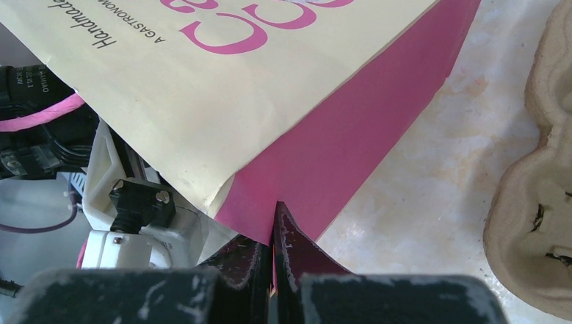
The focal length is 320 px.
What's the distance from my viewpoint to the point at (258, 181)? Answer in centimeters. No need to be exact. Leave out the unit.
Answer:
11
So how far away from us is the point at (326, 82) in this picture? Answer in centimeters. No need to be exact. Leave out the unit.
Answer:
12
Any idea how far the point at (258, 181) is from the point at (179, 114)? Answer in centimeters. No need to be exact. Leave out the unit.
Answer:
3
From the viewpoint of this shot, is the point at (569, 37) under 11 cm away? Reply YES or NO.
Answer:
NO
The point at (272, 202) is how far from the camera? Answer in centimeters. No need to be exact. Leave out the unit.
Answer:
12
is the point at (340, 102) closer than 25 cm to the camera
Reply YES or NO.
Answer:
YES
depth of the point at (512, 270)
Answer in centimeters. No need to be exact. Leave out the unit.
Answer:
21
depth of the point at (179, 114)
Answer in centimeters. No need to be exact. Leave out the unit.
Answer:
10
